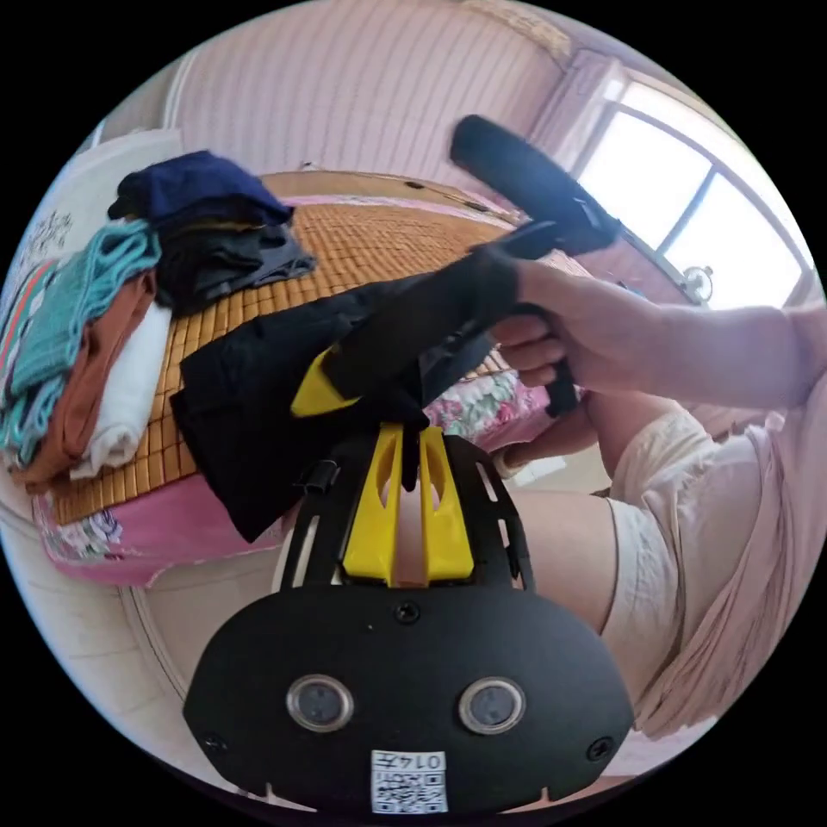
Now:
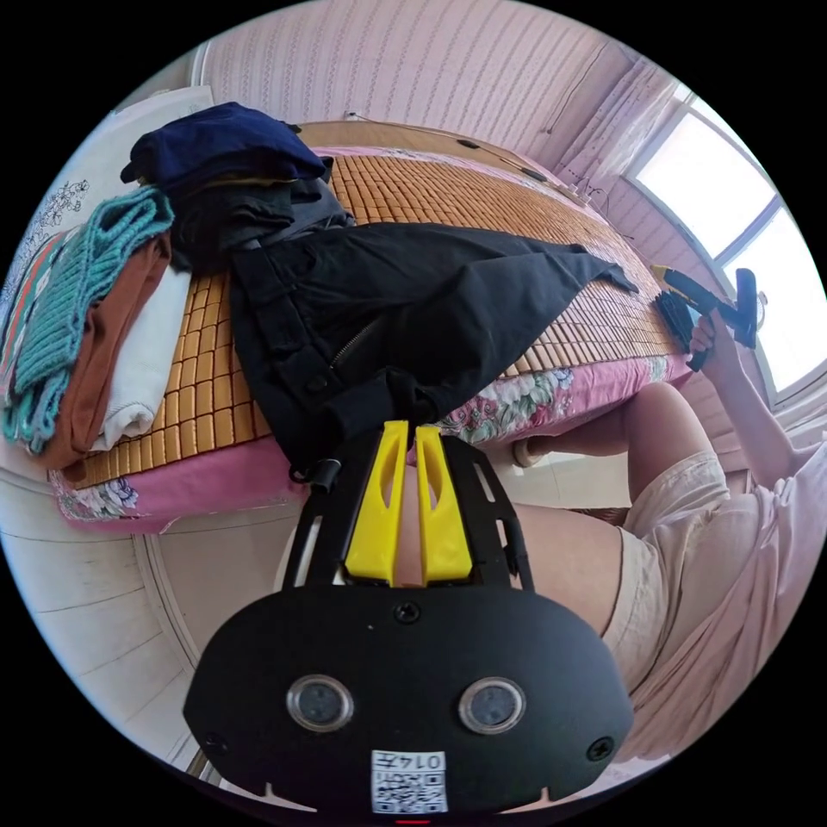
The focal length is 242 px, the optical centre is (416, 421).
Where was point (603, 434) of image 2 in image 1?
[572, 428]
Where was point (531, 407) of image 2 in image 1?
[494, 404]
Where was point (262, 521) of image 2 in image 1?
[250, 570]
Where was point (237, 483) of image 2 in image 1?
[222, 506]
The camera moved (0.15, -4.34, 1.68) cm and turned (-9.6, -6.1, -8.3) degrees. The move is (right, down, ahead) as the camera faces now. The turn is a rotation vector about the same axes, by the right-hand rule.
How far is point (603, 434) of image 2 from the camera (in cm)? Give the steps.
Same point in image 1: (572, 428)
Lens distortion: too large to triangulate
Estimated depth ≈ 56.1 cm
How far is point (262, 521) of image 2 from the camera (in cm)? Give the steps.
Same point in image 1: (250, 570)
Lens distortion: too large to triangulate
Estimated depth ≈ 65.0 cm
